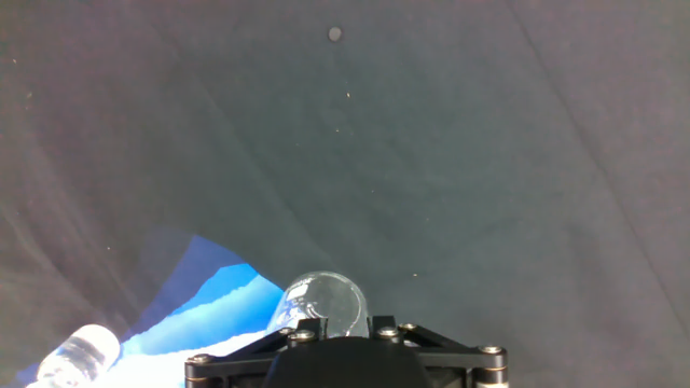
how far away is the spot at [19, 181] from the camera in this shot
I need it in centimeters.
The depth is 40.9 cm.
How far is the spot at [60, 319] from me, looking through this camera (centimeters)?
Close to 45.3 cm.
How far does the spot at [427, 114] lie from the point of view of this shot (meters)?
It's 0.358 m away.
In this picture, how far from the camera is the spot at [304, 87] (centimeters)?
I'd say 36.1 cm.
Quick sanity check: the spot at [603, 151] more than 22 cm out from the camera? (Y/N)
Y.
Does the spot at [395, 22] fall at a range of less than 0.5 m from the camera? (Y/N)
Y.
